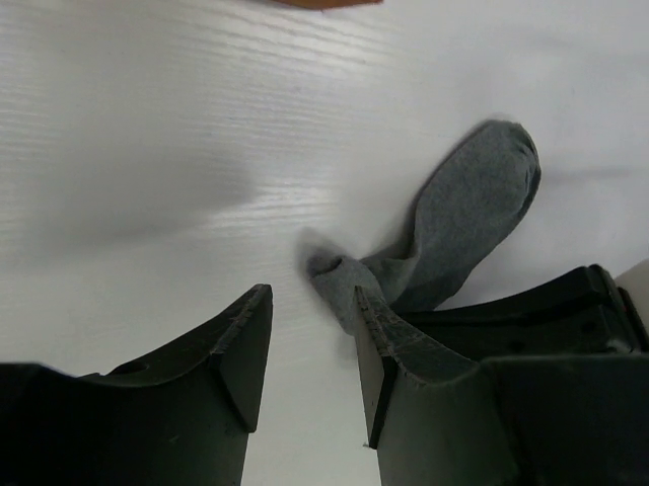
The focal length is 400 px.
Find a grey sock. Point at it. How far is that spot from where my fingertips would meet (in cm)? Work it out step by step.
Where the fingertips would meet: at (311, 291), depth ~ 14.9 cm
Grey sock: at (479, 194), depth ~ 24.2 cm
Forward = object depth - fingertip depth = 24.2 - 14.9 = 9.3 cm
Right of the fingertips ~ 9.9 cm
Down from the fingertips ~ -4.9 cm
Total distance = sqrt(forward**2 + right**2 + down**2) = sqrt(9.3**2 + 9.9**2 + (-4.9)**2) = 14.4 cm
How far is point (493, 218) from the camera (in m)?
0.253
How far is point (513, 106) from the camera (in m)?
0.234
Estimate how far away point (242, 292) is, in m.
0.199
